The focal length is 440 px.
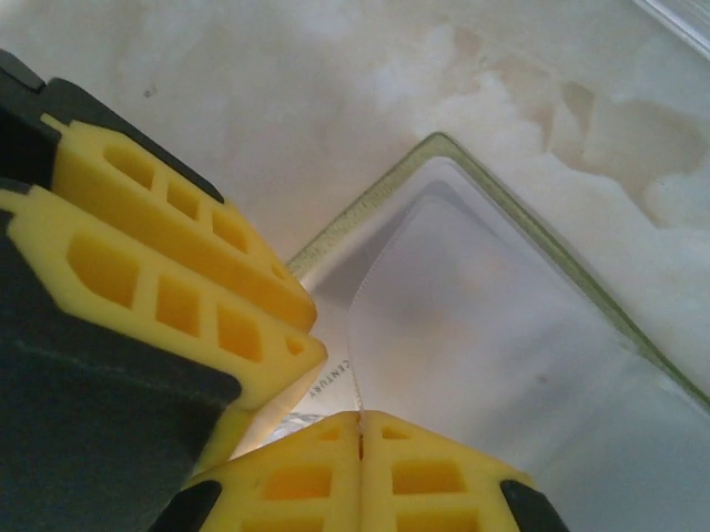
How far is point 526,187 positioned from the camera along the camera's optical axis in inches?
4.72

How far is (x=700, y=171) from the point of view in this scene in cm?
10.9

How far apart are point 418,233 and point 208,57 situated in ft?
0.326

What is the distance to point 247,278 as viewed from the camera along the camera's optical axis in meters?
0.092

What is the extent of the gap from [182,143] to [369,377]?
10.3cm

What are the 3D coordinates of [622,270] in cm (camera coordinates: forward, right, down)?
(11.1, 6.9, 0.0)

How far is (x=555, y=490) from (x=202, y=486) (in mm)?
88

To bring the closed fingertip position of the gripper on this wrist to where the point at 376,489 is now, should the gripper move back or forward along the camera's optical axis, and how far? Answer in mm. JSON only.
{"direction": "back", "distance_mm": 32}

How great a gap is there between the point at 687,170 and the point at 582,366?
57 millimetres

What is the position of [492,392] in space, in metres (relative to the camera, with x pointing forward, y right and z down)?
(0.115, 0.036, 0.032)

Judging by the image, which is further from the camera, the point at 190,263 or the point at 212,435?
the point at 190,263

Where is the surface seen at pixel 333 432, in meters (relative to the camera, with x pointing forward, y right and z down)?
(0.081, -0.004, 0.030)

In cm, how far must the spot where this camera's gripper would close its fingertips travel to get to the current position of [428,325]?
4.0

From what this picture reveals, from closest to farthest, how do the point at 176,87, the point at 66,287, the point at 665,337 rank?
1. the point at 66,287
2. the point at 665,337
3. the point at 176,87

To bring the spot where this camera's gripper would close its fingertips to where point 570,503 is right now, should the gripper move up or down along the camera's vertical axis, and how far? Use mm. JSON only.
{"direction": "down", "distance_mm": 22}

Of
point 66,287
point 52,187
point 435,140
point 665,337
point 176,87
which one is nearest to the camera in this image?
point 66,287

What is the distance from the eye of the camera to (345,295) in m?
0.130

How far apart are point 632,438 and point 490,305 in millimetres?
46

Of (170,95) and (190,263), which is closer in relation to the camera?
(190,263)

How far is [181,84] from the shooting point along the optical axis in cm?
15.5

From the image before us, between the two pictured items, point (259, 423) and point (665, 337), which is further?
point (665, 337)

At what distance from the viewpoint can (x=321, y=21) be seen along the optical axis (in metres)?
0.143

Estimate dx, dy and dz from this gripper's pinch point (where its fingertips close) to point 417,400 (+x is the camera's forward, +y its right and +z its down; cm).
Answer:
(2.7, 1.7, 0.1)

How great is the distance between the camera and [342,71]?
139mm

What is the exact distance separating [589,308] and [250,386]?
0.090 m

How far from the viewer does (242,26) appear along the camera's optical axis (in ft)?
0.494

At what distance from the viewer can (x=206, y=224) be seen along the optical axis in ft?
0.292
